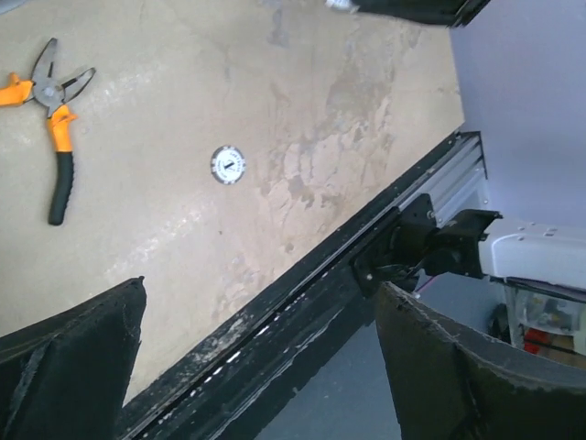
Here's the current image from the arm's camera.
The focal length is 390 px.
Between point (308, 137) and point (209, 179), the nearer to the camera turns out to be point (209, 179).
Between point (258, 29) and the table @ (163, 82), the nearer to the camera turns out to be the table @ (163, 82).
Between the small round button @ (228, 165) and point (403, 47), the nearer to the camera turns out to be the small round button @ (228, 165).
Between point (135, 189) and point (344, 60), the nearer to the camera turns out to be point (135, 189).
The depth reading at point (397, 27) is 57 centimeters.
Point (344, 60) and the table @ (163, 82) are 25 centimeters apart.
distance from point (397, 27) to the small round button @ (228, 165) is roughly 35 centimeters
